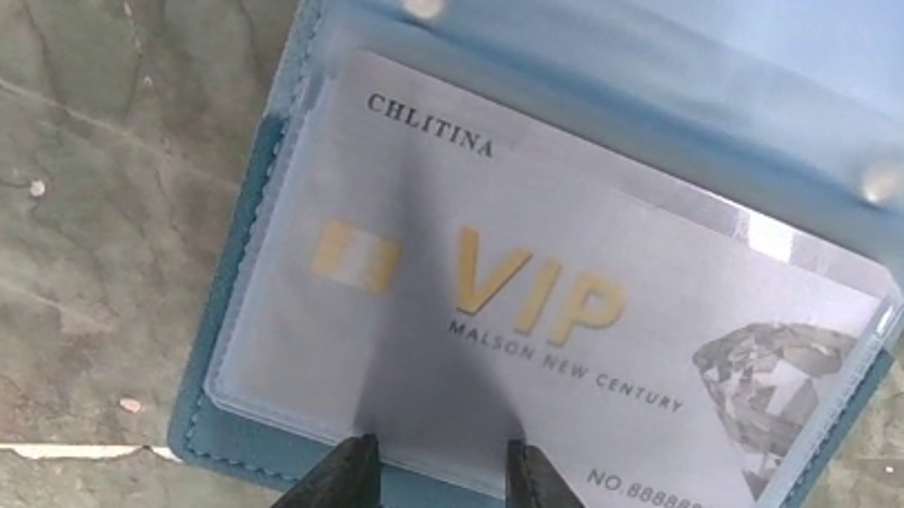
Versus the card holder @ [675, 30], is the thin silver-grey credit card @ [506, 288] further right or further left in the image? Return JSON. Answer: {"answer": "left"}
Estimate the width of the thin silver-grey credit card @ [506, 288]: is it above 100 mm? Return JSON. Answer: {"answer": false}
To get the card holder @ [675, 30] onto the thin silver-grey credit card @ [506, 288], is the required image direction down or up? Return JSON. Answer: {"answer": "down"}
